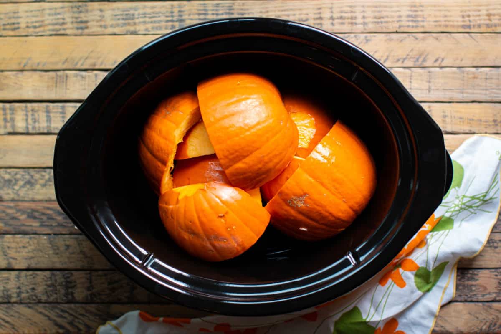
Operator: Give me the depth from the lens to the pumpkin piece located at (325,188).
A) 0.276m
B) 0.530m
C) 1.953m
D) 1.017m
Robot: B)
